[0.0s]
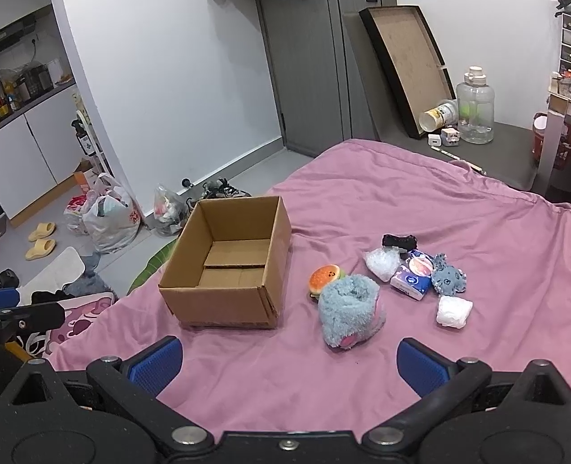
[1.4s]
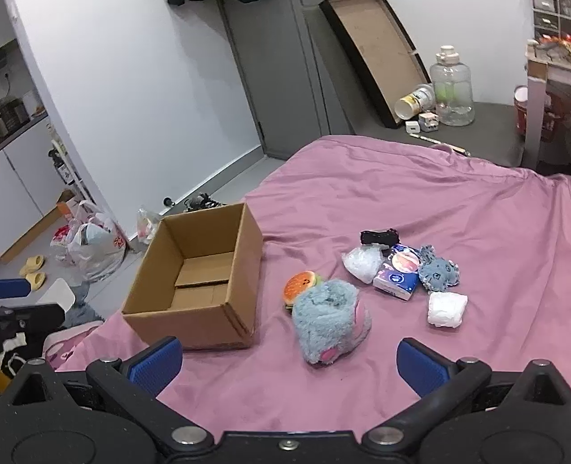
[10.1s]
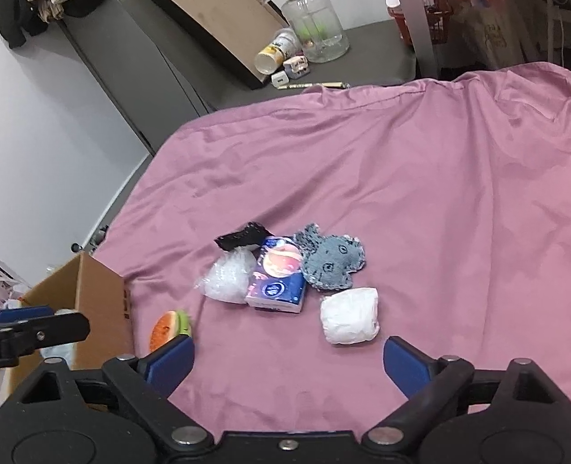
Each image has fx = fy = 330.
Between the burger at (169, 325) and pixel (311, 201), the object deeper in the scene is pixel (311, 201).
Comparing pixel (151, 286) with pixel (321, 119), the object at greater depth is pixel (321, 119).
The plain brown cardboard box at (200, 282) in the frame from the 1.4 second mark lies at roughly fifty-four centimetres from the camera.
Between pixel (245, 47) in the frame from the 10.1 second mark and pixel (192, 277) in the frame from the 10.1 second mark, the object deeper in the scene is pixel (245, 47) in the frame from the 10.1 second mark.
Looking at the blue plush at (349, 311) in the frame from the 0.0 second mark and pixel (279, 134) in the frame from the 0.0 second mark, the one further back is pixel (279, 134) in the frame from the 0.0 second mark.
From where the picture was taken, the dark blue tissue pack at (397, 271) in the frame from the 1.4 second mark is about forty-three centimetres away.
